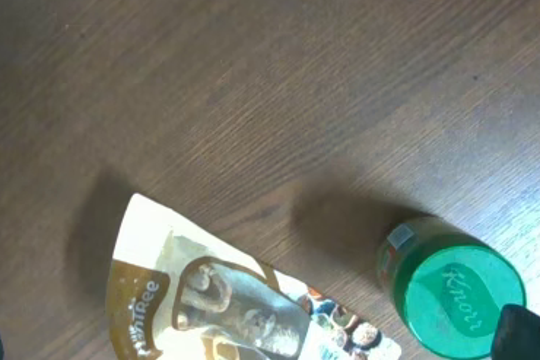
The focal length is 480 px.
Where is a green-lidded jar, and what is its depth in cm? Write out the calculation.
Location: (451, 282)
Opposite edges: (412, 331), (478, 239)
Size in pixels = sqrt((478 - 412)^2 + (331 - 239)^2) = 113 px
Real size: about 6.2 cm
Depth = focal length * real size / size in pixels = 480 * 6.2 / 113 = 26.3 cm
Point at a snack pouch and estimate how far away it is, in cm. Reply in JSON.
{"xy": [207, 312], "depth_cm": 31.2}
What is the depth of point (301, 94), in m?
0.336
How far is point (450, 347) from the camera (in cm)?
25.6
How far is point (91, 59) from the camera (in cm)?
34.7
